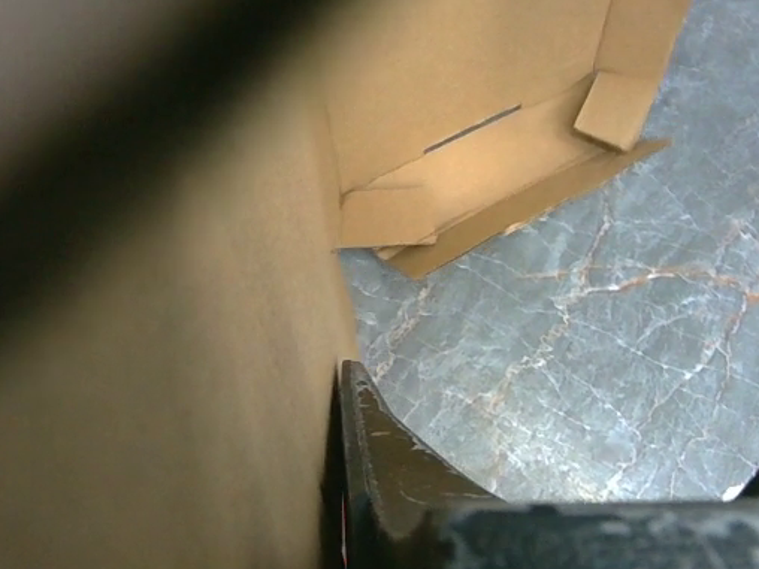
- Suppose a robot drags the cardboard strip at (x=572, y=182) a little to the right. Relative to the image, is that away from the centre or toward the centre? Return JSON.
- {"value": "away from the centre"}
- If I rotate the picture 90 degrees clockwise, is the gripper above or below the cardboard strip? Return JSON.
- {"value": "above"}
